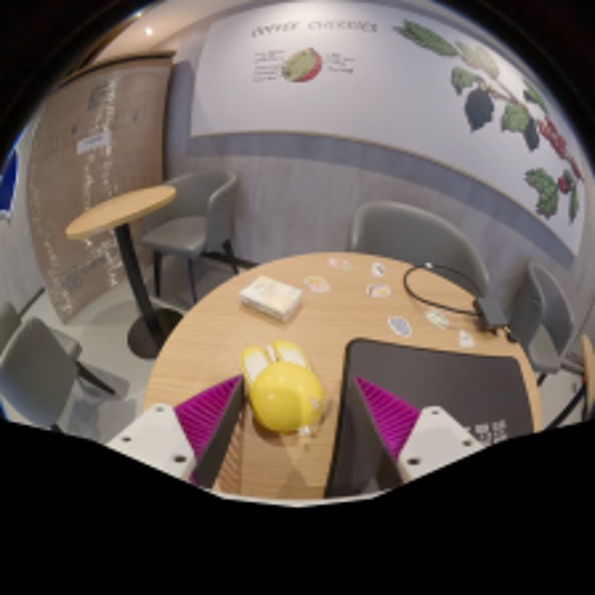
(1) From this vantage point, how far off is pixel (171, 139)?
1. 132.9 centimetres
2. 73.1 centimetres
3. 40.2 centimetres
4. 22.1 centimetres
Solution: 1. 132.9 centimetres
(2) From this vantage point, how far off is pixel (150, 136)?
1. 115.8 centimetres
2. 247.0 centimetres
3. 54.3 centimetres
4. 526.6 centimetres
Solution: 1. 115.8 centimetres
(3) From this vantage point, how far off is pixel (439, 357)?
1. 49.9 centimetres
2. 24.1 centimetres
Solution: 2. 24.1 centimetres
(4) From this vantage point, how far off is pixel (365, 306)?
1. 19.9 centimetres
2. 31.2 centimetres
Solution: 2. 31.2 centimetres
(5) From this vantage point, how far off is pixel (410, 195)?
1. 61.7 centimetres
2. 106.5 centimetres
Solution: 2. 106.5 centimetres
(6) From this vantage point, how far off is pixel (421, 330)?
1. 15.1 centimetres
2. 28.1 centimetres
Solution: 2. 28.1 centimetres
